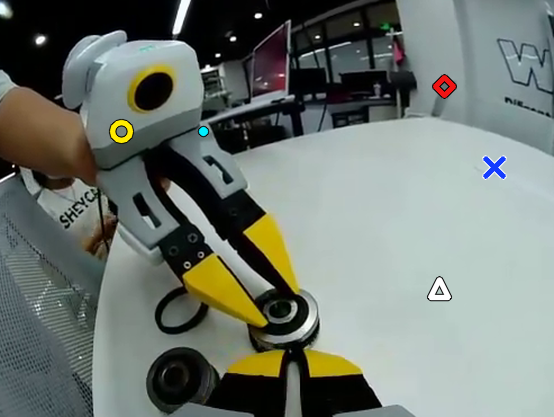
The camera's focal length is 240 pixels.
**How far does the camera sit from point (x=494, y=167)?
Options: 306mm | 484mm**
306mm

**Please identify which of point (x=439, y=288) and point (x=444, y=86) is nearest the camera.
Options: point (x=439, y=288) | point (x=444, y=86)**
point (x=439, y=288)

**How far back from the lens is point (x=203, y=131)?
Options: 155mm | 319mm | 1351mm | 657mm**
155mm

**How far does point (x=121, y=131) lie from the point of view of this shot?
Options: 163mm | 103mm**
103mm

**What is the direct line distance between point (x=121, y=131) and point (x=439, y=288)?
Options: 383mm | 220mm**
220mm

